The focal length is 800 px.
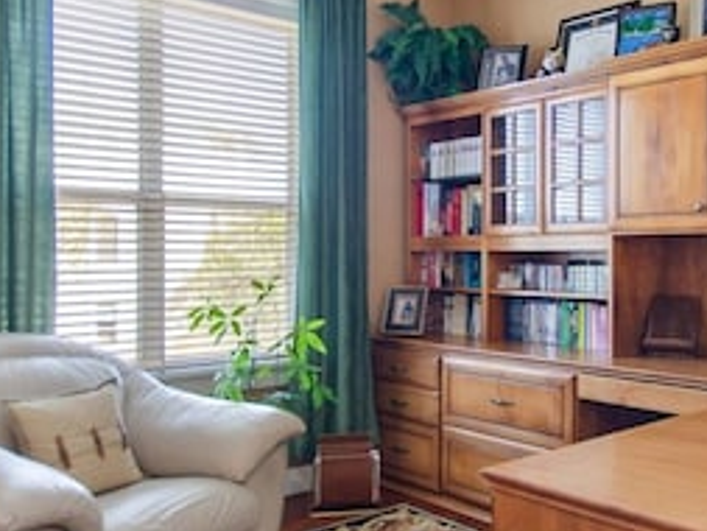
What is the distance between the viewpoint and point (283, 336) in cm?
398

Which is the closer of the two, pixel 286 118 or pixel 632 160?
pixel 632 160

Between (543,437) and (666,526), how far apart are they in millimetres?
1997

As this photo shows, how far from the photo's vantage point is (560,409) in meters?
3.11

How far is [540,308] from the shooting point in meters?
3.72

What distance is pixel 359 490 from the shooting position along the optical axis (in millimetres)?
3633

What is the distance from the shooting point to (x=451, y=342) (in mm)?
3890

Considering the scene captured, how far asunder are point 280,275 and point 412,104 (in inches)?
45.6

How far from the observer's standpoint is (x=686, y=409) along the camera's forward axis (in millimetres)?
2622

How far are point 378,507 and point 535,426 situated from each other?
34.8 inches

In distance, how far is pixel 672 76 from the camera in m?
2.96

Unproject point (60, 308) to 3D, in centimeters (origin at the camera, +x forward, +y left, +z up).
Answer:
(342, 116, -18)

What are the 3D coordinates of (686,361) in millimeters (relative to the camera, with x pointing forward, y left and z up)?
(2988, -1319, -381)

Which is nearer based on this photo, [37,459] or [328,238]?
[37,459]

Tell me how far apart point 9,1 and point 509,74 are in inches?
89.1

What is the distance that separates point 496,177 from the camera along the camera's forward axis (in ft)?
12.6

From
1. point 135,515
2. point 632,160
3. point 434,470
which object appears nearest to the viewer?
point 135,515

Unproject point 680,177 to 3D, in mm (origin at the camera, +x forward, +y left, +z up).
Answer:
(2931, -1268, 338)

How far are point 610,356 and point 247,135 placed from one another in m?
1.99

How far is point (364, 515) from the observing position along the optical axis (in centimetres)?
356

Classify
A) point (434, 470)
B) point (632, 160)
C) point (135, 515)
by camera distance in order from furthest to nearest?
point (434, 470)
point (632, 160)
point (135, 515)

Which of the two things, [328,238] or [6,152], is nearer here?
[6,152]

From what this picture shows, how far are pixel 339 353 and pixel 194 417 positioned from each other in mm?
1234
